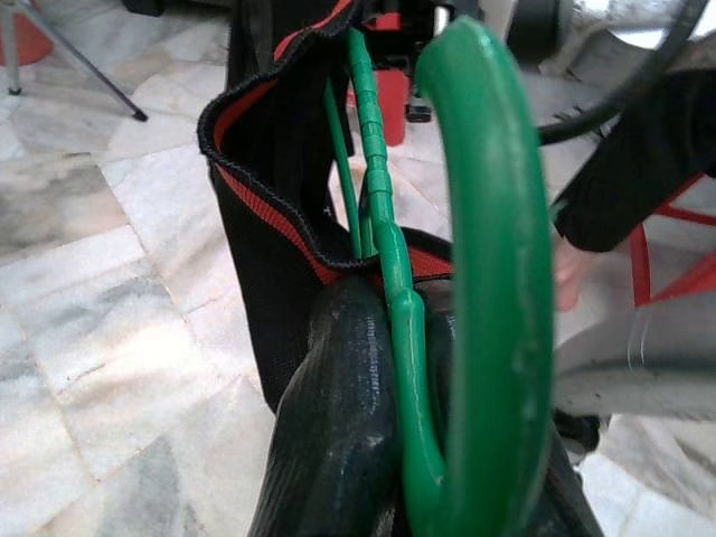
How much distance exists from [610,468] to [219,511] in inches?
27.22

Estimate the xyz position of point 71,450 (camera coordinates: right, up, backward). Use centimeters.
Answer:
(-50.9, -32.2, -79.1)

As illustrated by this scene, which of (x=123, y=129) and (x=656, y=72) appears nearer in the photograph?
(x=656, y=72)

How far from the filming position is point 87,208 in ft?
3.464

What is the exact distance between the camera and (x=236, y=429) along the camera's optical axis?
823 millimetres

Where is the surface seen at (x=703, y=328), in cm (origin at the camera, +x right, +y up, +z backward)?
(25.3, -4.5, -32.9)

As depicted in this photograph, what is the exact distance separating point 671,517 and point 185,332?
3.117ft

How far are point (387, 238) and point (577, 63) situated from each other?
0.175 meters

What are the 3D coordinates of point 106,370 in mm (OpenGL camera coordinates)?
(-488, -199, -867)

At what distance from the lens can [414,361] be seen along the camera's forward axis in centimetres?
6.2

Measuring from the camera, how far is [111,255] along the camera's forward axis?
39.19 inches

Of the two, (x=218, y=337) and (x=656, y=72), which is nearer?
(x=656, y=72)

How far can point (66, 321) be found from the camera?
2.995 feet

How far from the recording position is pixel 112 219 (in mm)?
1044

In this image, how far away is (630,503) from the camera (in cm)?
77.9

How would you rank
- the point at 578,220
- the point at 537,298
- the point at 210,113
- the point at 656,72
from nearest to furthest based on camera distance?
1. the point at 537,298
2. the point at 210,113
3. the point at 656,72
4. the point at 578,220

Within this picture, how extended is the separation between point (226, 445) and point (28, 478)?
12.98 inches

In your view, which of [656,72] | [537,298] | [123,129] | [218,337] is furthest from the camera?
[123,129]

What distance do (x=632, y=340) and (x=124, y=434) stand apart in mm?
819

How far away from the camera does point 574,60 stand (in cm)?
20.1

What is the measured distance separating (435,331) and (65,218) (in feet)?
3.936

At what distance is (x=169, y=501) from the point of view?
75.6 cm

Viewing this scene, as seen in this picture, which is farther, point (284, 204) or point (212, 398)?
point (212, 398)
